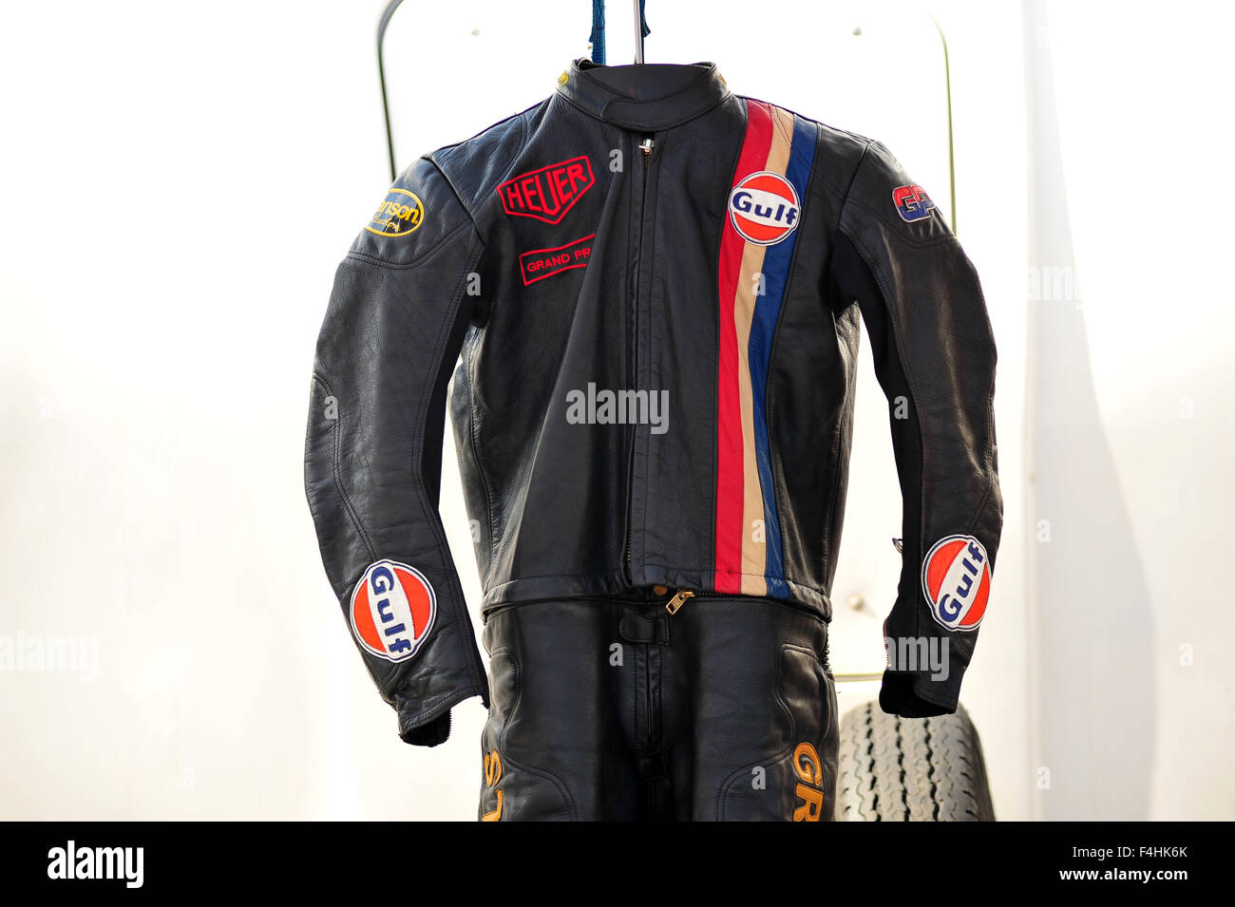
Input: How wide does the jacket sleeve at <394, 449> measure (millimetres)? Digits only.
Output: 146
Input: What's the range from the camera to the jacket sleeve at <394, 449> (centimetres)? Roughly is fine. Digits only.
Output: 205
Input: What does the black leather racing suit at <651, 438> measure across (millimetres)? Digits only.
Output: 753
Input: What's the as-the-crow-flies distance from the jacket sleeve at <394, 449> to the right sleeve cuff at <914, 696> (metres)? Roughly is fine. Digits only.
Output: 0.63
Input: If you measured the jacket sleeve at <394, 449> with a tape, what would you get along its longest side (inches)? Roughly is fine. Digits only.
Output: 24
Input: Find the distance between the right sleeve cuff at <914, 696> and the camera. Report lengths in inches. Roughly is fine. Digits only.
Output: 83
